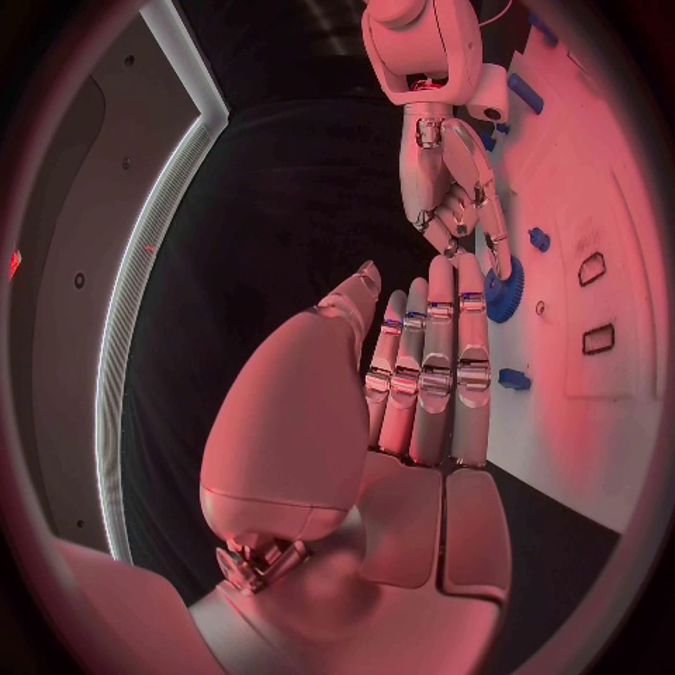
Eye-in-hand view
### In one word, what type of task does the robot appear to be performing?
Manipulation

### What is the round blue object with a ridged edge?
A gear

### The spot at pixel x=371, y=211 — depth? (in centimetres)
59.1 centimetres

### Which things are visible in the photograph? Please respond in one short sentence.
Two robotic hands, several blue parts, a white surface, a dark cloth and a bright light strip are visible.

